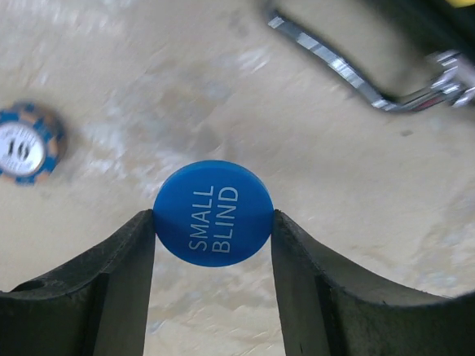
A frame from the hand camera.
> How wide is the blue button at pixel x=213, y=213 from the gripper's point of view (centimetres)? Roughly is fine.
5 cm.
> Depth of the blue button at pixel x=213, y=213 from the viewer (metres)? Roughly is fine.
0.14 m.
